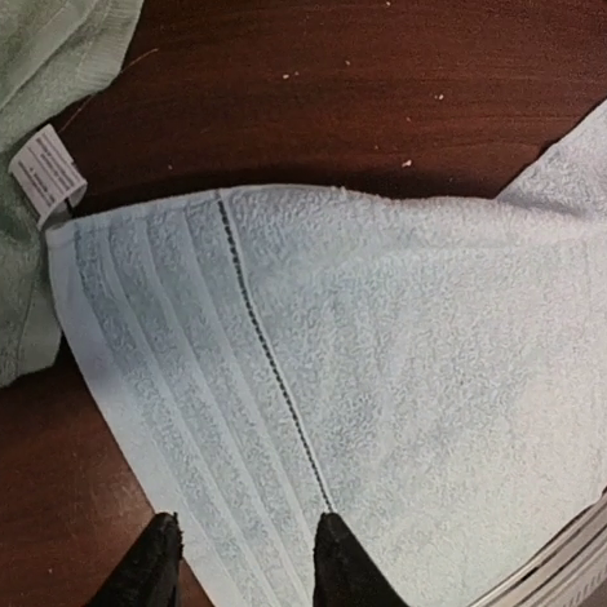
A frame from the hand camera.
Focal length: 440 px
Query: Should the label go down or up in the frame in order to reach the towel at 419,368?
Result: Down.
Query: In the picture, would the towel at 419,368 be moved right or left to get to the label?
Result: Left.
Query: After the gripper moves 50 mm in its pointing direction, are the fingertips beyond the point level with the label?
Result: No.
